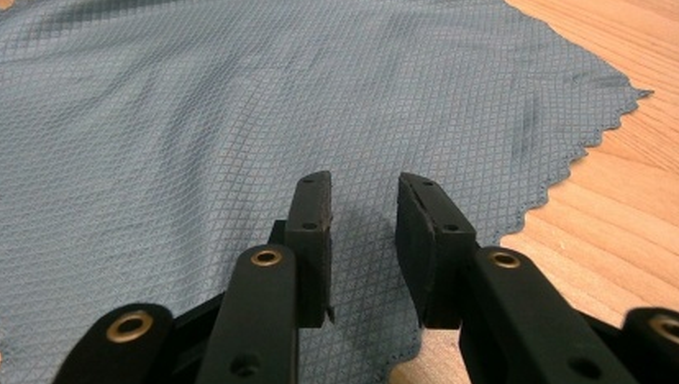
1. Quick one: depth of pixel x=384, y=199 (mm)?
Depth: 116 mm.
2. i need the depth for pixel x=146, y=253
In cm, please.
I'd say 10.7 cm.
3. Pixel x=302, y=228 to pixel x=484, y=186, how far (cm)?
It's about 7.7 cm.
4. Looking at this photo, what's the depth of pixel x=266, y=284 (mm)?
It's about 61 mm away.
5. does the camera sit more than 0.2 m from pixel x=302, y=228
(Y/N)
N
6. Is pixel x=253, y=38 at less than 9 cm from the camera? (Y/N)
N
